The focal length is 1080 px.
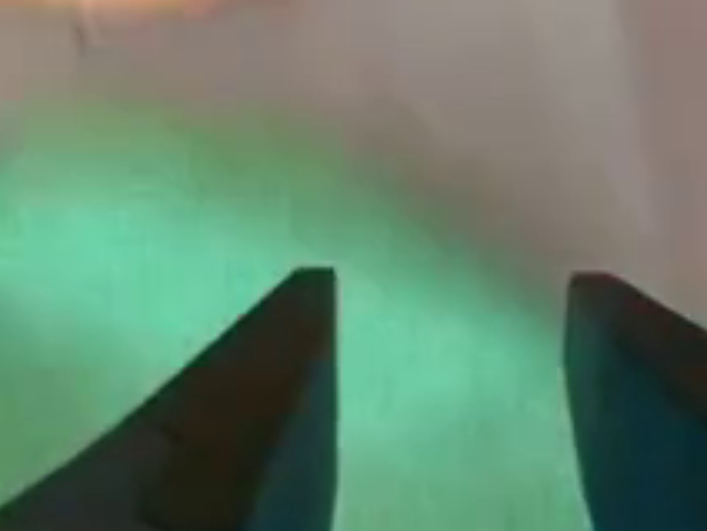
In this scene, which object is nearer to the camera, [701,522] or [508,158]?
[701,522]

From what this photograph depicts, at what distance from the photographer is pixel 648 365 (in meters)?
0.088

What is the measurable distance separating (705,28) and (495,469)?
65 millimetres

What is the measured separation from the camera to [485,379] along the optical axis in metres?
0.149

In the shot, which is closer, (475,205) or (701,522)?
(701,522)

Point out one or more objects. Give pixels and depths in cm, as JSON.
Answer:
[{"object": "green towel", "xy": [78, 302], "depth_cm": 16.1}]

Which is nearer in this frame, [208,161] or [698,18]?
[698,18]

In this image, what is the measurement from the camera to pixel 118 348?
16.2cm

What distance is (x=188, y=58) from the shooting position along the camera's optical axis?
147 mm

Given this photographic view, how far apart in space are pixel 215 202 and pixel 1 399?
4.9cm

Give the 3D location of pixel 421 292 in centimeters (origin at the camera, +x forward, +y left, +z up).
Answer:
(14.8, -0.9, -0.3)

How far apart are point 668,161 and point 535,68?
2.0cm

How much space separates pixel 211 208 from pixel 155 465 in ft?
0.281

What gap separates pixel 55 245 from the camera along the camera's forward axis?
16.0cm

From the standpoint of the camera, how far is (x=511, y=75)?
0.451 ft

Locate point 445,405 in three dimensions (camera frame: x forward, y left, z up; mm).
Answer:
(151, -12, -19)

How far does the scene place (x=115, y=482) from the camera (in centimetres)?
6.7

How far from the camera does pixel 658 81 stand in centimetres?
13.3
